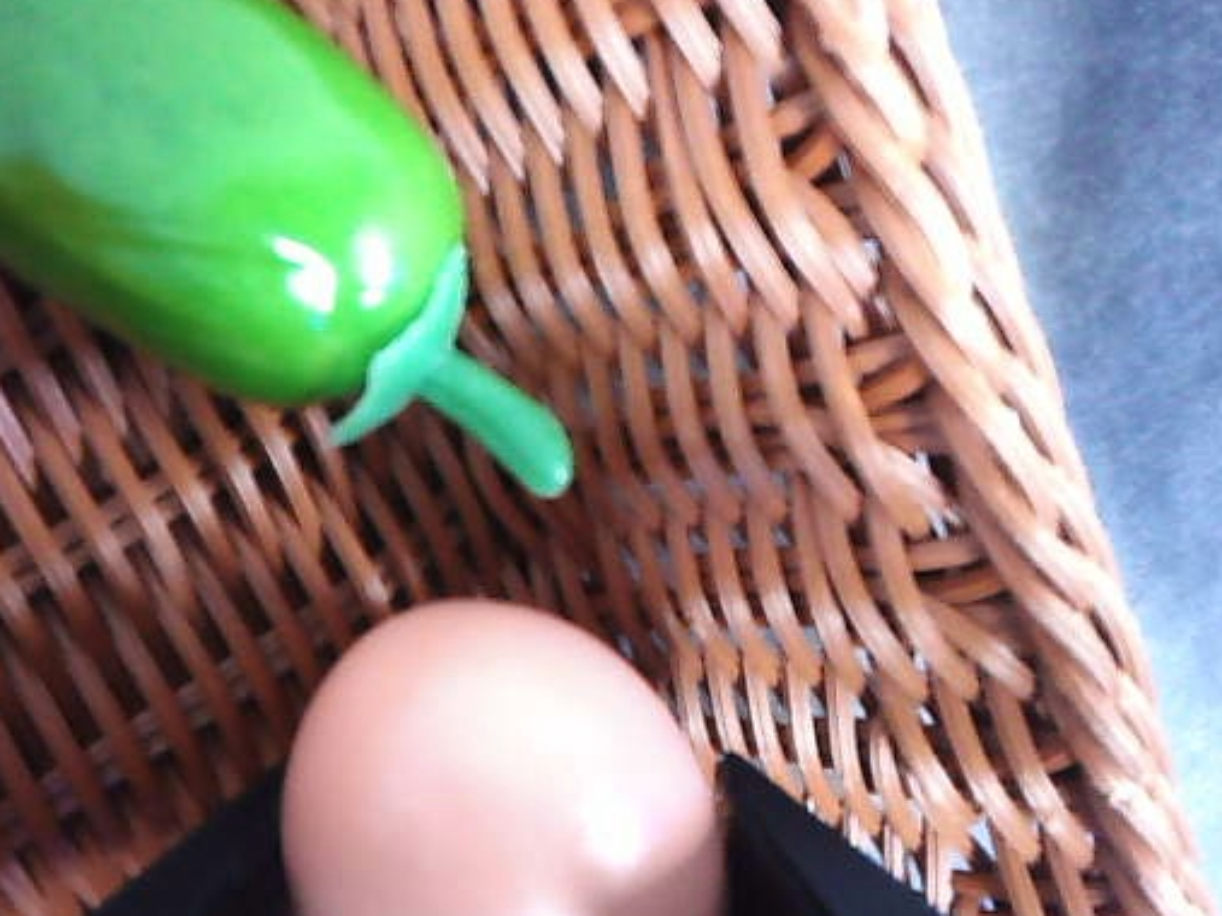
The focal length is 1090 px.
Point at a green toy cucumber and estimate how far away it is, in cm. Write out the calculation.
Position in the image: (90, 153)
Opposite edges: (90, 313), (275, 0)
Size in pixels = √((275 - 90)² + (313 - 0)²) = 364 px
Real size ≈ 3.0 cm
Distance from the camera = focal length × real size / size in pixels = 1090 × 3.0 / 364 = 9.0 cm
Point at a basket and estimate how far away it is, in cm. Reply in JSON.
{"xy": [861, 403], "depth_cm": 10.1}
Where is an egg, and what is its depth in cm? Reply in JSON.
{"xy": [507, 852], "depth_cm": 9.1}
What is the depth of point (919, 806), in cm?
12.2
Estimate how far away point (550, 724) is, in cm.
9.6
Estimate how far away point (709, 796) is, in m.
0.107
